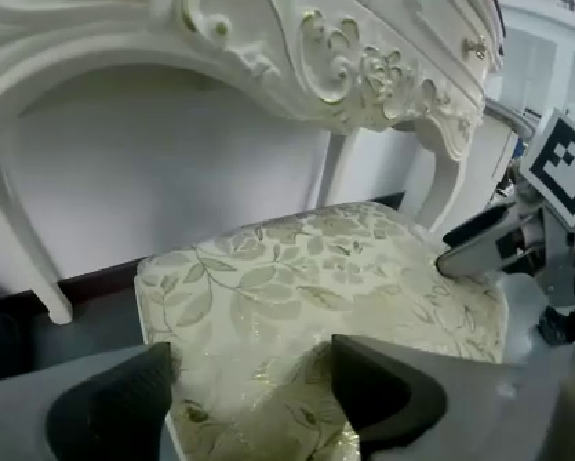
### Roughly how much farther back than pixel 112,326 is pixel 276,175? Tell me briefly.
Something like 27.0 cm.

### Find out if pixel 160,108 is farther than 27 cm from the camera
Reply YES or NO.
YES

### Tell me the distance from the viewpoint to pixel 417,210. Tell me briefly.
108.1 cm.

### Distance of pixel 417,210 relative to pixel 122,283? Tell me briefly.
135.0 cm or so.

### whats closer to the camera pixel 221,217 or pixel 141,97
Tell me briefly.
Going with pixel 141,97.

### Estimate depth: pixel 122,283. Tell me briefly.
46.8 cm, roughly.

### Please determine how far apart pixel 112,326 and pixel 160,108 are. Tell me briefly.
Estimated: 55.1 cm.

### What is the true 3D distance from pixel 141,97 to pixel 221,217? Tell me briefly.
About 37.6 cm apart.

